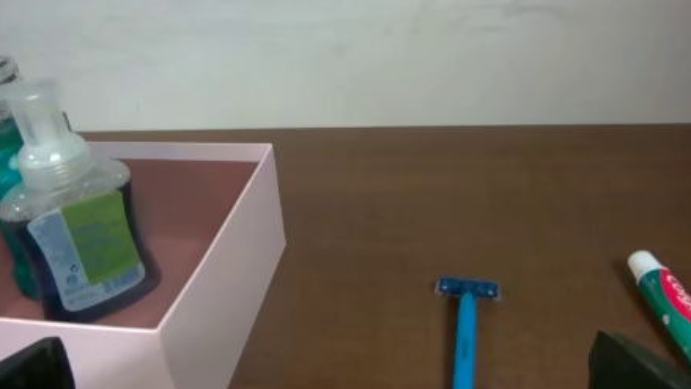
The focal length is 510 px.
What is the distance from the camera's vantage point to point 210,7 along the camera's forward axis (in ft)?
1.875

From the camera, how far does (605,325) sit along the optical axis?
33.4 centimetres

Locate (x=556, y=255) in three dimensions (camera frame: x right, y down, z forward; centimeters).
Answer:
(15.9, 4.6, 39.7)

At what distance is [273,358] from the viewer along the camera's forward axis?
32.2 centimetres

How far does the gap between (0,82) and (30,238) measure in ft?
0.334

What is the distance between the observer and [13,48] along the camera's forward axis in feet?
2.043

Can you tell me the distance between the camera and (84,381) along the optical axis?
239 millimetres

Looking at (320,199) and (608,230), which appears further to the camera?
(320,199)

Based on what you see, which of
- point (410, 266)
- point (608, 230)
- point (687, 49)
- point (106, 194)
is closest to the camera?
point (106, 194)

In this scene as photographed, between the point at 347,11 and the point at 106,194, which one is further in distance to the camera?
the point at 347,11

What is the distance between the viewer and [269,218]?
1.230ft

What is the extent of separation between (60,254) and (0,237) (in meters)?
0.078

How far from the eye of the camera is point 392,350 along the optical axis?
32.4 cm

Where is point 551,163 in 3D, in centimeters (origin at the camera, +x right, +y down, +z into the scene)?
(20.7, -3.2, 52.5)

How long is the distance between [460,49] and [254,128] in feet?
0.874

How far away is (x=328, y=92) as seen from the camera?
61.1 cm

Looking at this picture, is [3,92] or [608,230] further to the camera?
[608,230]

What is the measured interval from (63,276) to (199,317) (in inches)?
5.15

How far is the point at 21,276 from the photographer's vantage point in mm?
359

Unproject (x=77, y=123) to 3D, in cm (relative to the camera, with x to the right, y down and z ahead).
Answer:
(-36.6, -9.7, 67.3)

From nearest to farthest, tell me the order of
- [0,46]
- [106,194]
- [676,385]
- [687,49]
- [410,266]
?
[676,385]
[106,194]
[410,266]
[687,49]
[0,46]

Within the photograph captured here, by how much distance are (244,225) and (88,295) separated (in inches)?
4.88

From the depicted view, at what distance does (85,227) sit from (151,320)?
3.21 inches
